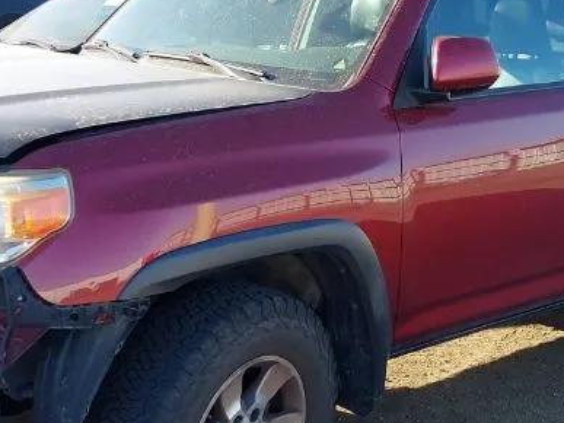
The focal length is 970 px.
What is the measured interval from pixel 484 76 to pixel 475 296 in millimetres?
850

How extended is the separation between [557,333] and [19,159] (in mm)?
3586

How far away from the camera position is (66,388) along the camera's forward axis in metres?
2.44

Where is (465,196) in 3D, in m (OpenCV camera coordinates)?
(0.62, -0.05, 3.27)

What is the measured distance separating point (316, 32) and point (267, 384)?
3.99 ft

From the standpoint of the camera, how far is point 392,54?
123 inches

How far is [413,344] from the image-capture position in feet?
11.1

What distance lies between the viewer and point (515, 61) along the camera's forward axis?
11.8ft

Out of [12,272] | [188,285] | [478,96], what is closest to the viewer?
[12,272]

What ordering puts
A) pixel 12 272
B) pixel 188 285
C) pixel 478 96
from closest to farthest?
1. pixel 12 272
2. pixel 188 285
3. pixel 478 96

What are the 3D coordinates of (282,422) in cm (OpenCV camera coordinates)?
(0, 65, 296)

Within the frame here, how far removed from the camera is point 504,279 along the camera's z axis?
357cm

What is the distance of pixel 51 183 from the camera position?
2.35 m

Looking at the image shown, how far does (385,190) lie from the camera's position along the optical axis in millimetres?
3009

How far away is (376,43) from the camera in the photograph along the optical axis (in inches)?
124

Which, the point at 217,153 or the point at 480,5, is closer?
the point at 217,153

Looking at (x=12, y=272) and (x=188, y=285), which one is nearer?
(x=12, y=272)

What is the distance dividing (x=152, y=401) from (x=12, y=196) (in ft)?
2.15

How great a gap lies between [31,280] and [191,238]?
435mm

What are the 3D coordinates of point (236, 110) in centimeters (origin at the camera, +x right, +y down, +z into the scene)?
(-13, -29, 280)

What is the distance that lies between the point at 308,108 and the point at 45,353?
3.45 ft

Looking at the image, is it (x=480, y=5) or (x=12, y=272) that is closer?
(x=12, y=272)

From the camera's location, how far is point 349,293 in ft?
10.0
